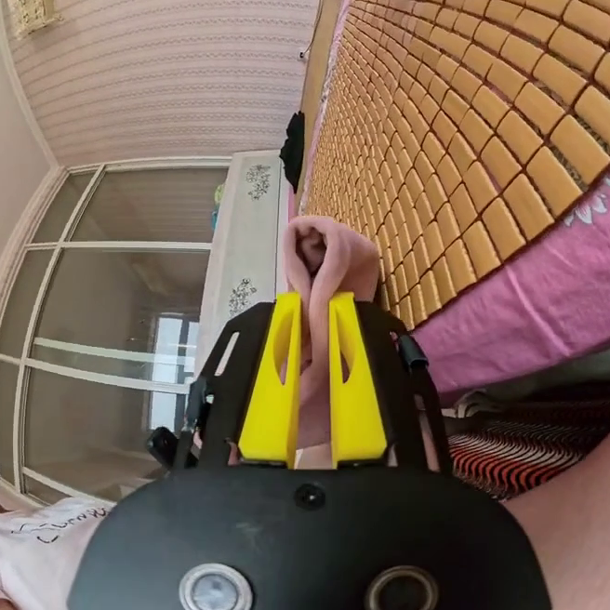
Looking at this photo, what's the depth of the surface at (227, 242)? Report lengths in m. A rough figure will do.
Roughly 1.8 meters.
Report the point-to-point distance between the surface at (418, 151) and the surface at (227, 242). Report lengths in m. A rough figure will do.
Roughly 1.7 meters.
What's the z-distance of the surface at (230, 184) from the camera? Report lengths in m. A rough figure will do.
Roughly 2.0 meters.
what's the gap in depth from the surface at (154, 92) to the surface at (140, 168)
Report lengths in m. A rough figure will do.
Roughly 0.6 meters.
